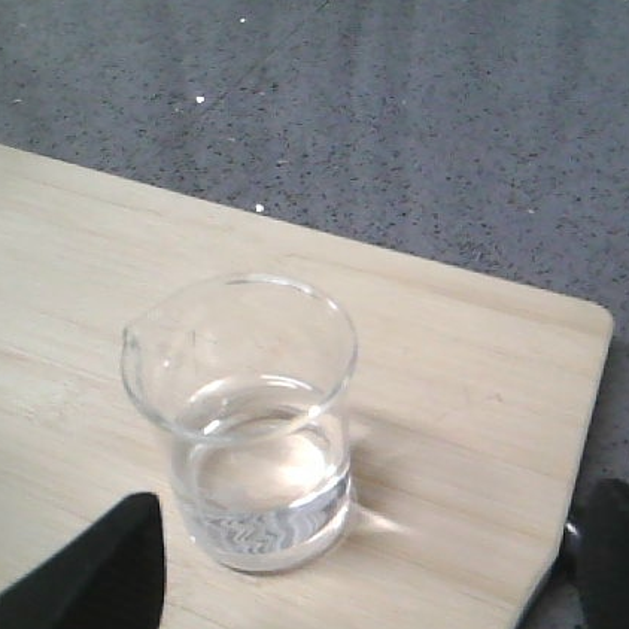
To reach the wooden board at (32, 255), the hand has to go left.
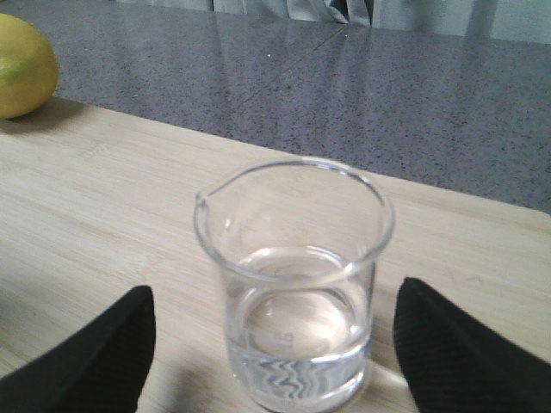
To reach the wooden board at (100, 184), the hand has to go left.
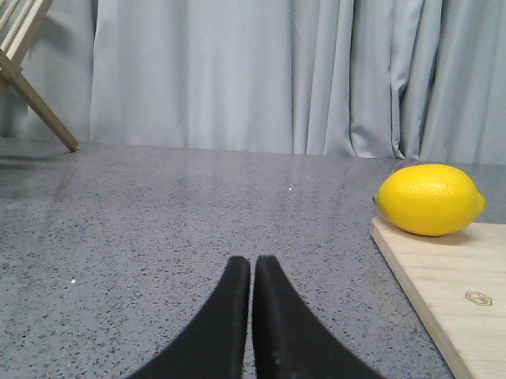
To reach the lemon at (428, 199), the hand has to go right.
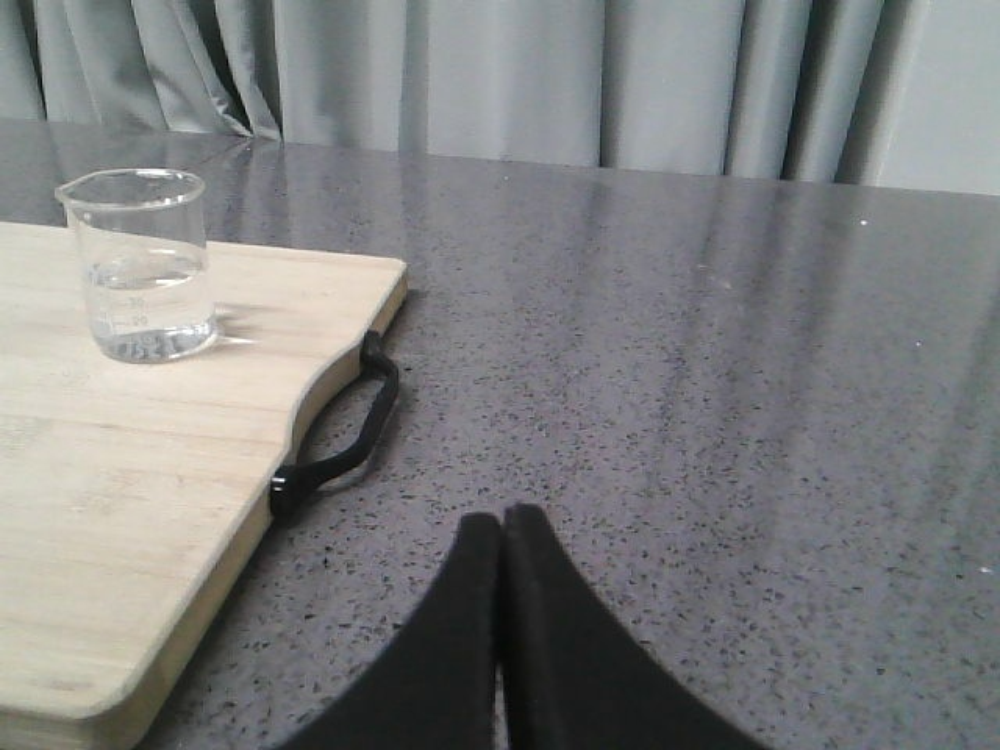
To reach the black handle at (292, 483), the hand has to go left.
